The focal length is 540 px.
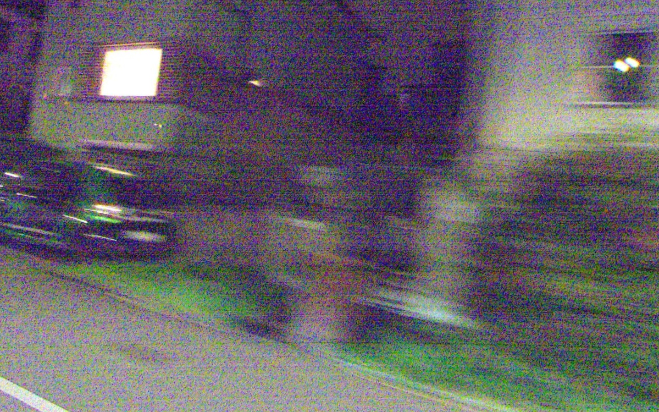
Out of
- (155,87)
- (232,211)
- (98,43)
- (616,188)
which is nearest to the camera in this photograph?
(616,188)

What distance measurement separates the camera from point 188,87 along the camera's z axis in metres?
12.9

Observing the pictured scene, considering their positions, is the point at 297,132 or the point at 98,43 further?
the point at 98,43

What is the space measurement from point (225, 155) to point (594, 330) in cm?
677

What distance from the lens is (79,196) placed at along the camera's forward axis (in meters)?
8.05

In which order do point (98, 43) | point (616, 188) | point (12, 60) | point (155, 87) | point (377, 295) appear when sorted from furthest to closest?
point (12, 60), point (98, 43), point (155, 87), point (377, 295), point (616, 188)

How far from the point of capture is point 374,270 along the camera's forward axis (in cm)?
780

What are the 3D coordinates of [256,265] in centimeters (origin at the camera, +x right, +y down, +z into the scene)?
(-115, 90, 851)

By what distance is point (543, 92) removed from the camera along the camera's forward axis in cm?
847

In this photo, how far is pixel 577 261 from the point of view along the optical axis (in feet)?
14.8

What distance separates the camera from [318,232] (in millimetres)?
7876

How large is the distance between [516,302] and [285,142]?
17.0 feet

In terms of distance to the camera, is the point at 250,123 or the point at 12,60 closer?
the point at 250,123

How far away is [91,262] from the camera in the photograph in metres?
7.67

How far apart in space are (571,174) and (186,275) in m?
5.41

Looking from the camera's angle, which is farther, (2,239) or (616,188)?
(2,239)

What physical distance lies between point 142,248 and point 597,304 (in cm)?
645

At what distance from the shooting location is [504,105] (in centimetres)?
876

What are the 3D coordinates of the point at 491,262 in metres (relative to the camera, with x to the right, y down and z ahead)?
(1.44, 0.48, 4.85)

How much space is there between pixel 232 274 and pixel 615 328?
18.3 feet

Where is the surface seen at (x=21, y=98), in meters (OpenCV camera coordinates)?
(-14.04, -4.72, 24.35)

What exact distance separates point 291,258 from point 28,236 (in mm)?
4300

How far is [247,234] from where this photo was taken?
28.5 feet
